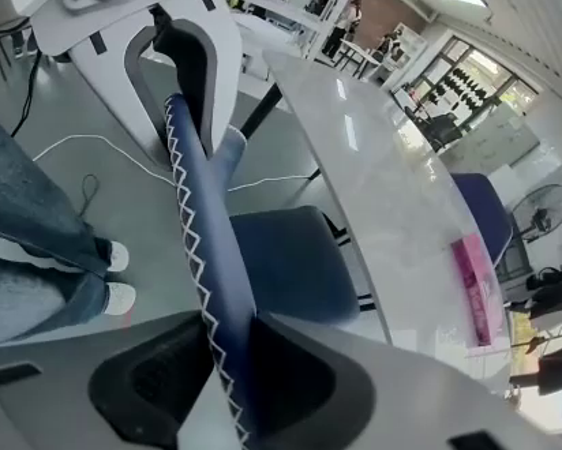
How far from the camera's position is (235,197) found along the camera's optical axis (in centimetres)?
111.8

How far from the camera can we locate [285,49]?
1570 mm

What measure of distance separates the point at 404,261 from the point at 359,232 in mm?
101

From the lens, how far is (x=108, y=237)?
723 millimetres

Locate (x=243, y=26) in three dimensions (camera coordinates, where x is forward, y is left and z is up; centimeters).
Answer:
(155.5, 28.4, 201.4)

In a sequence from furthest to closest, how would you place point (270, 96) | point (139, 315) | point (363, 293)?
point (363, 293) > point (139, 315) > point (270, 96)

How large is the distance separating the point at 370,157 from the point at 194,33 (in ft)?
1.30

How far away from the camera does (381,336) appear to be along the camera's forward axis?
1219 mm

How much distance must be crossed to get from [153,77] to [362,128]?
5.376ft

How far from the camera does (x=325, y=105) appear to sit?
434 mm

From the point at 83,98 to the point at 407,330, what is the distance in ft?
6.16

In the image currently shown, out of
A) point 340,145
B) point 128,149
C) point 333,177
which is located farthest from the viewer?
point 128,149

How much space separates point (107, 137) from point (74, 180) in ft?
1.09

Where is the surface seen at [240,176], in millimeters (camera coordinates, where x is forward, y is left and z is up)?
(1190, 236, 291)

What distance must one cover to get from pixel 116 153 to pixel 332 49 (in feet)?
18.88

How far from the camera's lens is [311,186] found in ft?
4.70

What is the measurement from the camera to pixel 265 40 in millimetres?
1526

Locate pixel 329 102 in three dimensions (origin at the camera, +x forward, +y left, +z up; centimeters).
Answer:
(45.4, -12.5, 28.9)

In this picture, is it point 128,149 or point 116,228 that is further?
point 128,149

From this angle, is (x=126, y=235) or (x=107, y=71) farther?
(x=126, y=235)

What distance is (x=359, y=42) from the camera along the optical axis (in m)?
3.50

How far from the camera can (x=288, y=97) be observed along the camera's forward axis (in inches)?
14.72

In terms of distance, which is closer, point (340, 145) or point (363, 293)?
point (340, 145)
